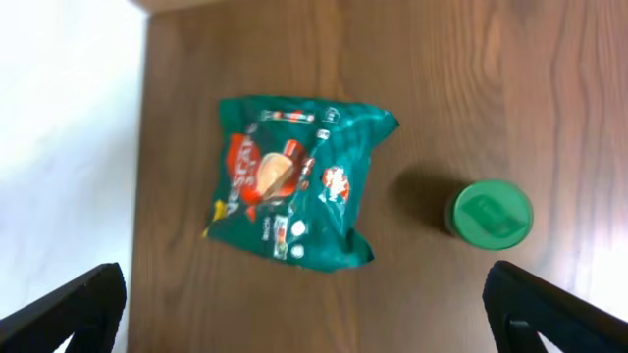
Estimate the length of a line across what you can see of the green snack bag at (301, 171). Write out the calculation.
Physical size ≈ 18.0 cm
Endpoints: (291, 263), (310, 99)
Apparent size = √((310 - 291)² + (263 - 99)²) = 165 px
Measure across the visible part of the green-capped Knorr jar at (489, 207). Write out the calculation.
Physical size ≈ 6.2 cm
Endpoints: (489, 180), (489, 249)
Apparent size = 249 - 180 = 69 px
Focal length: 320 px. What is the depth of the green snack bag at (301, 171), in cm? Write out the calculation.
Depth = focal length · physical size / apparent size = 320 · 18.0 / 165 = 34.9 cm
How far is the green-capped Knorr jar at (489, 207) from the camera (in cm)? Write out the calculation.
Depth = focal length · physical size / apparent size = 320 · 6.2 / 69 = 28.8 cm
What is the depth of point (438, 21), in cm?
39.9
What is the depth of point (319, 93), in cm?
43.5
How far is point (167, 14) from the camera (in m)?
0.524
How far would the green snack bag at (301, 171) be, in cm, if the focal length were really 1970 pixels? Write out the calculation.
Depth = focal length · physical size / apparent size = 1970 · 18.0 / 165 = 214.9 cm
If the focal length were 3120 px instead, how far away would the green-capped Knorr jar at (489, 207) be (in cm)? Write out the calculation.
Depth = focal length · physical size / apparent size = 3120 · 6.2 / 69 = 280.3 cm
